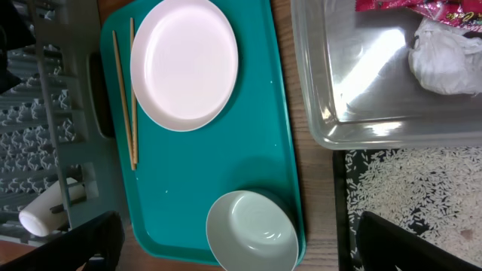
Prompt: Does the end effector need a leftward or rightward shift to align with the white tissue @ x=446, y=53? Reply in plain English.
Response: Right, no doubt.

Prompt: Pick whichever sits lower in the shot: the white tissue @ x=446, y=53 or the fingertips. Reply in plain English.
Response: In the shot, the fingertips appear lower than the white tissue @ x=446, y=53.

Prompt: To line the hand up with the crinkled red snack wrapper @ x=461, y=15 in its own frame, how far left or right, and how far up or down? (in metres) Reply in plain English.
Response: The gripper should go 0.177 metres right and 0.077 metres up.

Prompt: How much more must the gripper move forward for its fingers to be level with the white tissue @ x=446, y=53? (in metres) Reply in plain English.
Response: Approx. 0.144 metres.

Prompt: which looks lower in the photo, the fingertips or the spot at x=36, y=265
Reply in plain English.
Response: The spot at x=36, y=265 is lower in the photo.

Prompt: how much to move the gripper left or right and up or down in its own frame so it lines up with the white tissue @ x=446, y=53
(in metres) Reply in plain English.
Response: To line the gripper up with the white tissue @ x=446, y=53 in its own frame, it should move 0.175 metres right and 0.048 metres up.

